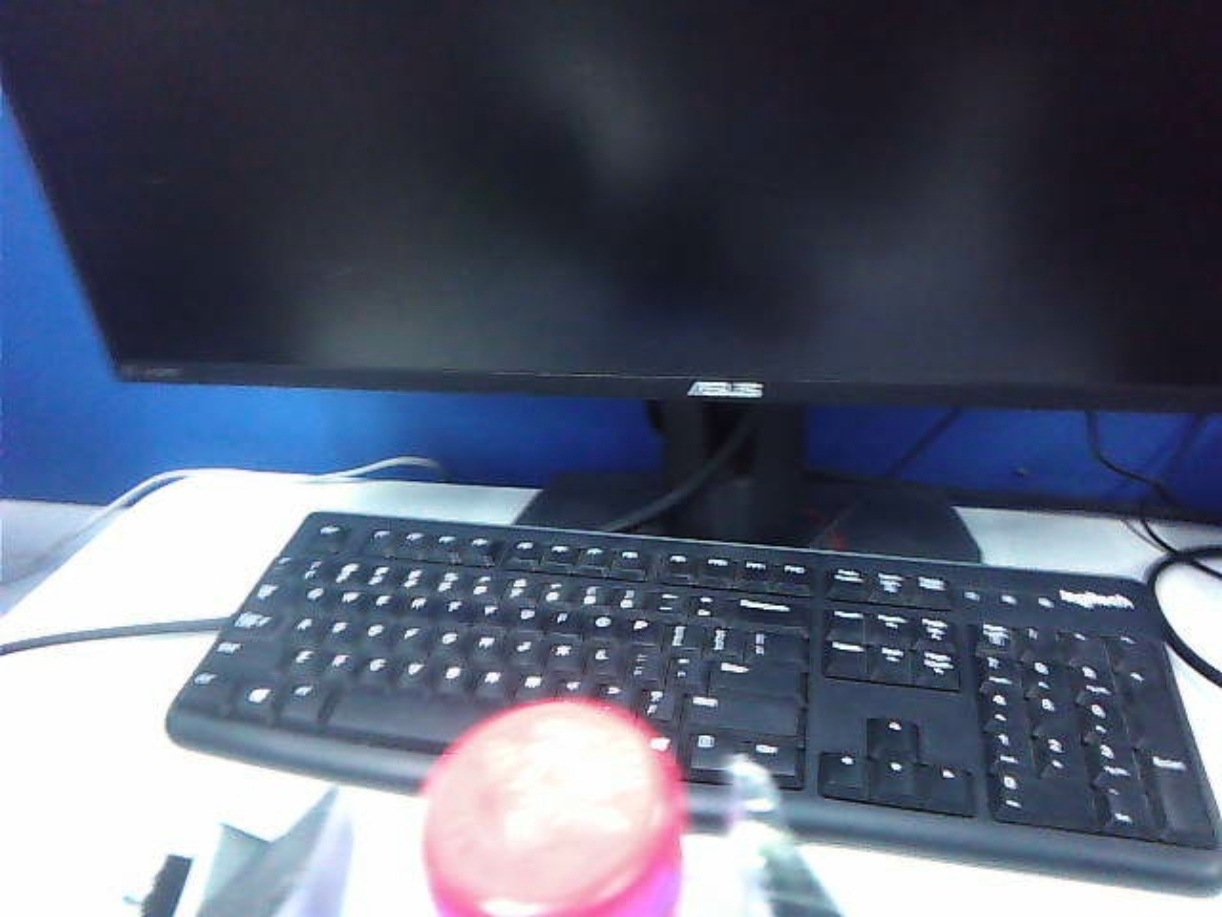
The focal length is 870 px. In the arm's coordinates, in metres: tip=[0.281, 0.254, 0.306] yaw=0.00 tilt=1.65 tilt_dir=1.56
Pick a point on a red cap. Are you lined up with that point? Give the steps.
Red cap: at (558, 812)
Going straight down, the gripper lands at: (548, 830)
Gap right in the picture ~ 0.001 m
Gap up in the picture ~ 0.002 m
Picture right, in the arm's axes = (cos(yaw), sin(yaw)) = (cos(0.00), sin(0.00)) = (1.000, 0.000)
Picture up, in the arm's axes = (-sin(yaw), cos(yaw)) = (0.000, 1.000)
Move = gap right * picture right + gap up * picture up = 0.001 * (1.000, 0.000) + 0.002 * (0.000, 1.000) = (0.001, 0.002) m
New position = tip + move = (0.281, 0.254) + (0.001, 0.002) = (0.282, 0.256) m
Length of the move = sqrt(0.001**2 + 0.002**2) = 0.002 m
Lined up (within 0.02 m)? 0.002 < 0.02, so yes
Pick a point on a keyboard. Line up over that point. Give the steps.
Keyboard: at (951, 711)
Going straight down, the gripper lands at: (548, 830)
Gap right in the picture ~ 0.124 m
Gap up in the picture ~ 0.211 m
Picture right, in the arm's axes = (cos(yaw), sin(yaw)) = (cos(0.00), sin(0.00)) = (1.000, 0.000)
Picture up, in the arm's axes = (-sin(yaw), cos(yaw)) = (0.000, 1.000)
Move = gap right * picture right + gap up * picture up = 0.124 * (1.000, 0.000) + 0.211 * (0.000, 1.000) = (0.124, 0.211) m
New position = tip + move = (0.281, 0.254) + (0.124, 0.211) = (0.405, 0.465) m
Length of the move = sqrt(0.124**2 + 0.211**2) = 0.245 m
Lined up before the move (within 0.02 m)? 0.245 >= 0.02, so no
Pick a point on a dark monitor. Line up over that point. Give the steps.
Dark monitor: at (736, 201)
Going straight down, the gripper lands at: (548, 830)
Gap right in the picture ~ 0.049 m
Gap up in the picture ~ 0.280 m
Picture right, in the arm's axes = (cos(yaw), sin(yaw)) = (cos(0.00), sin(0.00)) = (1.000, 0.000)
Picture up, in the arm's axes = (-sin(yaw), cos(yaw)) = (0.000, 1.000)
Move = gap right * picture right + gap up * picture up = 0.049 * (1.000, 0.000) + 0.280 * (0.000, 1.000) = (0.049, 0.280) m
New position = tip + move = (0.281, 0.254) + (0.049, 0.280) = (0.330, 0.534) m
Length of the move = sqrt(0.049**2 + 0.280**2) = 0.284 m
Lined up before the move (within 0.02 m)? 0.284 >= 0.02, so no
